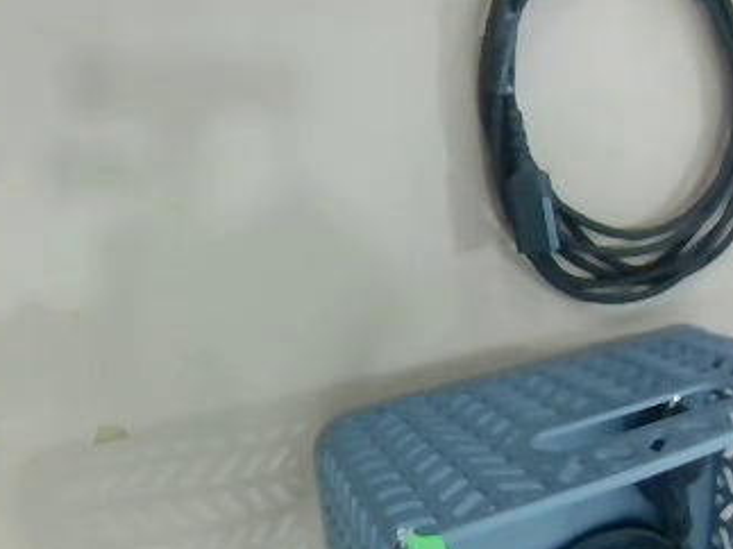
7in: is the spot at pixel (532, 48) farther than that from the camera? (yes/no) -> Yes.
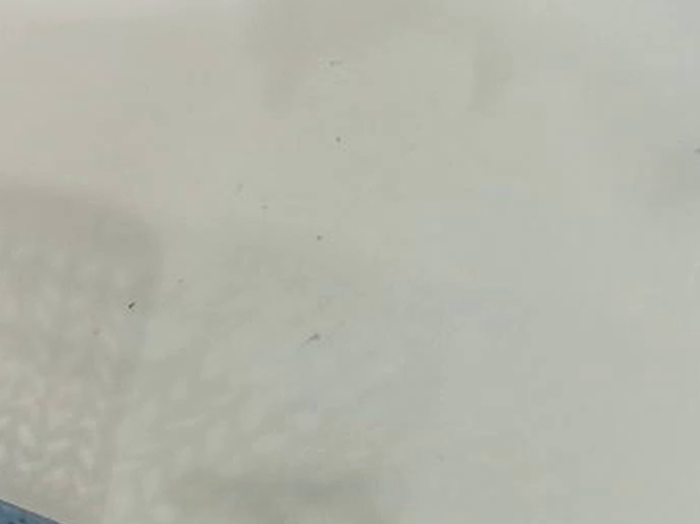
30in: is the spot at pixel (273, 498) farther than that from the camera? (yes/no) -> No.
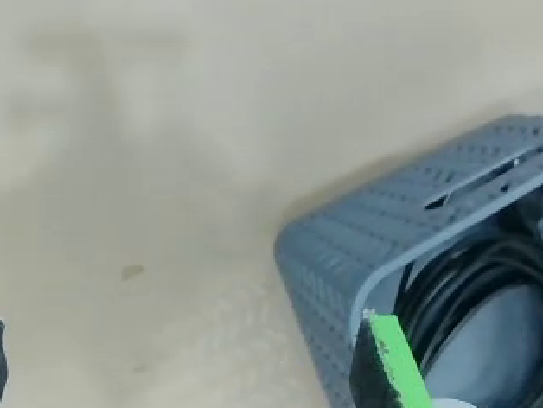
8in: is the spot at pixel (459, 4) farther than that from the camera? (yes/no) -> Yes.
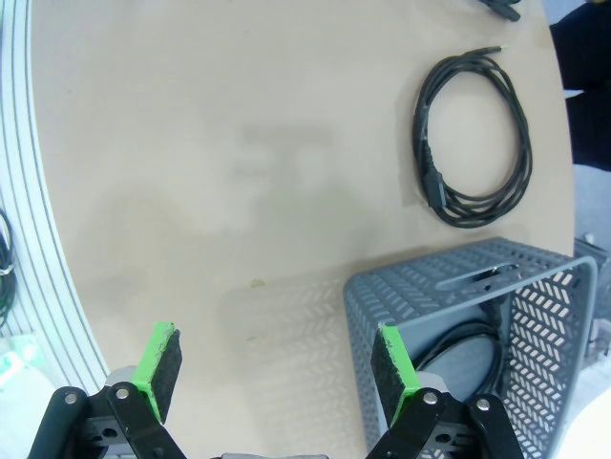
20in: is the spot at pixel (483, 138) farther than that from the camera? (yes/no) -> No.
